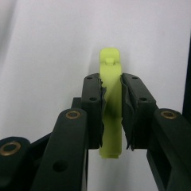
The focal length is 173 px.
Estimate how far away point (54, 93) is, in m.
0.125
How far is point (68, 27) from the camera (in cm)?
13.4
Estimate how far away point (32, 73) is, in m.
0.127
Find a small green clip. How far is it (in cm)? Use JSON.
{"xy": [110, 100], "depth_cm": 9.8}
